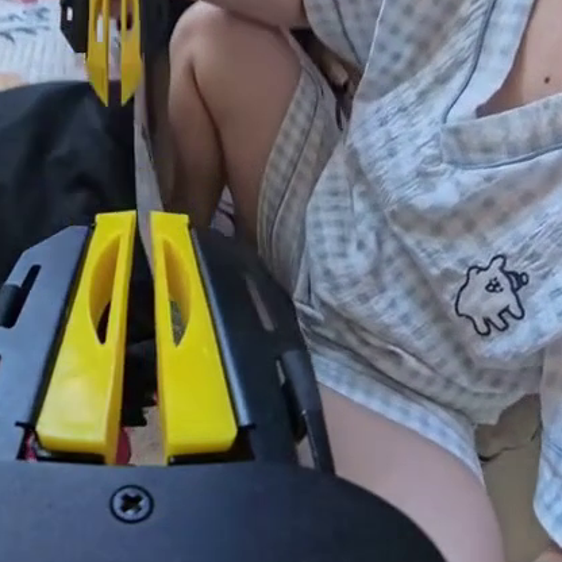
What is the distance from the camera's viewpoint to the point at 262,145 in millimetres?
506

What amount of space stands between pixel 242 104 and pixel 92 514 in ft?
1.652

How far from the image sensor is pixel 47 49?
1.064 ft

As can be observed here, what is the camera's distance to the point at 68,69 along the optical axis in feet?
1.057

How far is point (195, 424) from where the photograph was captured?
0.068m

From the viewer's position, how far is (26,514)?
42 millimetres

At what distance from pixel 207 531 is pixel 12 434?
0.123ft

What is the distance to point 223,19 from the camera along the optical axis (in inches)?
16.51

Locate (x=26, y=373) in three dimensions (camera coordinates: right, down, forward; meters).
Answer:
(-0.047, 0.020, 0.062)

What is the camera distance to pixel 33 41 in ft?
1.068

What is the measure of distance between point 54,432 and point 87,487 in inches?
0.60

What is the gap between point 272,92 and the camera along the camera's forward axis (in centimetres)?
46.9

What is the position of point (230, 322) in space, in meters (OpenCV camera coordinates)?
(-0.011, 0.009, 0.087)

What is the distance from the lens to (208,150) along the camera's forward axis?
54.3cm

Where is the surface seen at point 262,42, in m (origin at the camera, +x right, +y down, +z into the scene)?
(-0.006, -0.307, 0.439)
